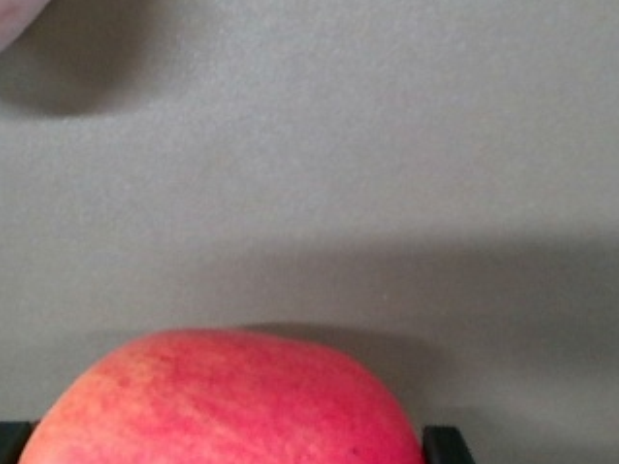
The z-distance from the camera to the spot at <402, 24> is 17 cm.
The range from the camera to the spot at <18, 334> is 18 cm.
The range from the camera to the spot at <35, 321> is 18 cm.
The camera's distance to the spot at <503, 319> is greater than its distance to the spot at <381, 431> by 4 cm.
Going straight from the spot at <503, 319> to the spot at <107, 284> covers 9 cm.
